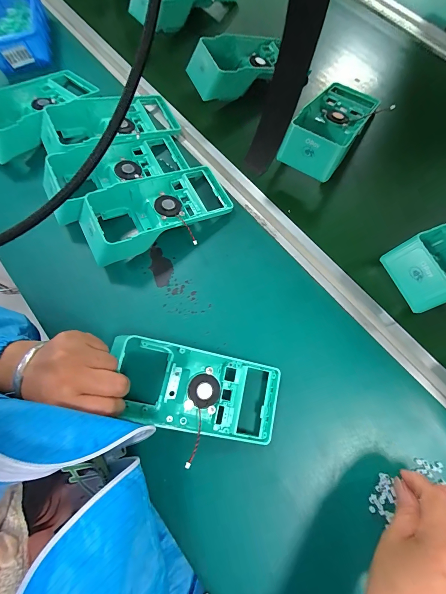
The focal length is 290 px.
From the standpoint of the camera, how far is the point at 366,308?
0.352 meters

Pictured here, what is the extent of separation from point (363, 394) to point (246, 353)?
0.138m

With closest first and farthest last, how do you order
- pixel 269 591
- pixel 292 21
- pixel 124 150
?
1. pixel 292 21
2. pixel 269 591
3. pixel 124 150

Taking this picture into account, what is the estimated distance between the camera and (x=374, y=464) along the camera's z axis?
0.977 feet

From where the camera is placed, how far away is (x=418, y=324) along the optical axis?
33.9 cm

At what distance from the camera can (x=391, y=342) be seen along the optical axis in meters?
0.342

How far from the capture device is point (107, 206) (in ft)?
1.238

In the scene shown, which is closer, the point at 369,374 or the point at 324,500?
the point at 324,500

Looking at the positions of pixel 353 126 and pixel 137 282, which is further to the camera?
pixel 353 126

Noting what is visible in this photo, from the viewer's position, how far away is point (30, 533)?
0.634ft

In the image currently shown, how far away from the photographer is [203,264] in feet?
1.221

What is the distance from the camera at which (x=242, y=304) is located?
14.12 inches

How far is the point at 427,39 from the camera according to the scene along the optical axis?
502 mm

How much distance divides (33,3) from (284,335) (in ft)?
2.190

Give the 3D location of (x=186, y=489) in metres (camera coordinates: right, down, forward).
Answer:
(-0.039, 0.206, 0.309)

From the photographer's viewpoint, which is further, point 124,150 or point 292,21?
point 124,150

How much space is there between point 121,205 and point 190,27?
388mm

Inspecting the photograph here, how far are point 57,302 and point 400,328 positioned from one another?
1.394 feet

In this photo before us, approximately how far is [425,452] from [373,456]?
54mm

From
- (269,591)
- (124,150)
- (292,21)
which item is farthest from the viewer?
(124,150)

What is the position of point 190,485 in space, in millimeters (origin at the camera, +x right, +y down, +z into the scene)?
(-35, 201, 308)

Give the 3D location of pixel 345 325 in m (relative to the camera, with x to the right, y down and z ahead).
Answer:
(0.148, 0.035, 0.348)

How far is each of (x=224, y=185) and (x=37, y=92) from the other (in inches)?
12.57
